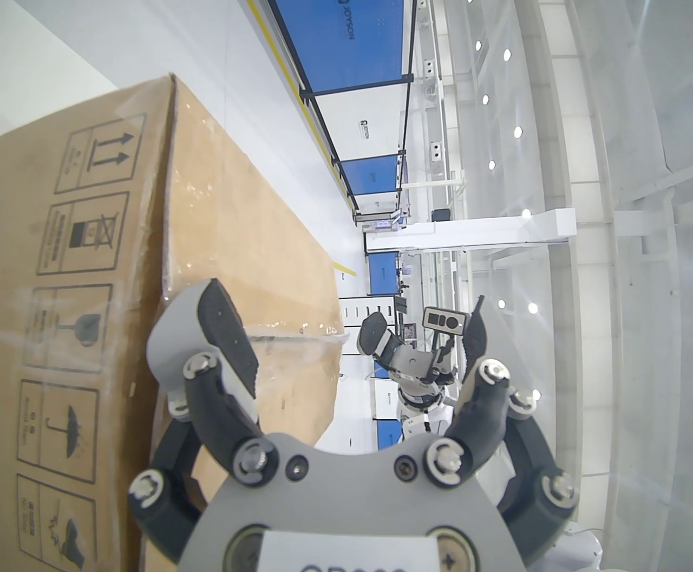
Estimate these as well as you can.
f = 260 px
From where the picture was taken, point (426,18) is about 4288 mm away.
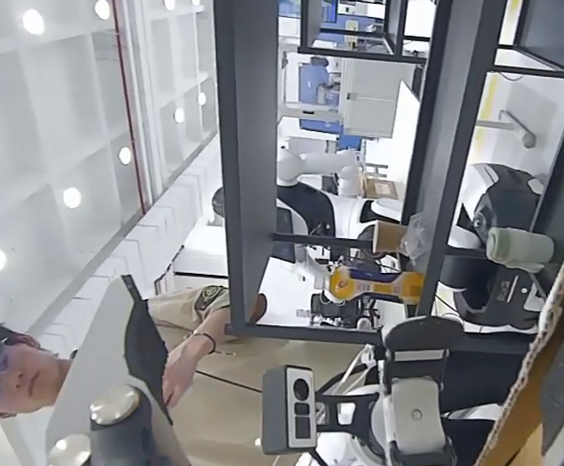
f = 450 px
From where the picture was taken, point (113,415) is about 82 mm away.
